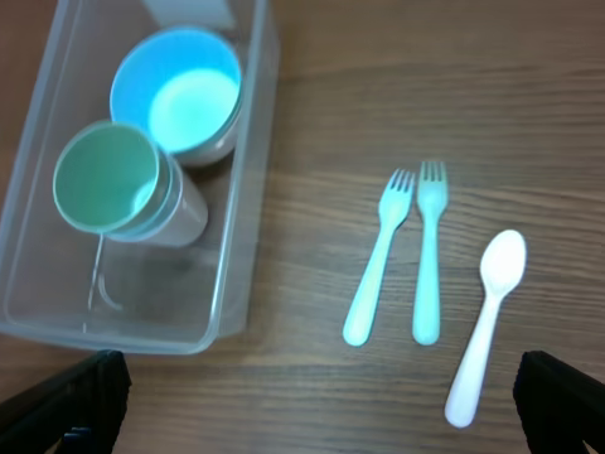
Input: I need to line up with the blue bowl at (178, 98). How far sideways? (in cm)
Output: 13.8 centimetres left
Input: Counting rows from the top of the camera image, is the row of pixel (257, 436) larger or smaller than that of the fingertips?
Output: larger
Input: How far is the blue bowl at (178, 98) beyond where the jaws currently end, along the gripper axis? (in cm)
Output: approximately 34.7 centimetres
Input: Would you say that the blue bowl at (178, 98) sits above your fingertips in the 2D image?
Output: yes
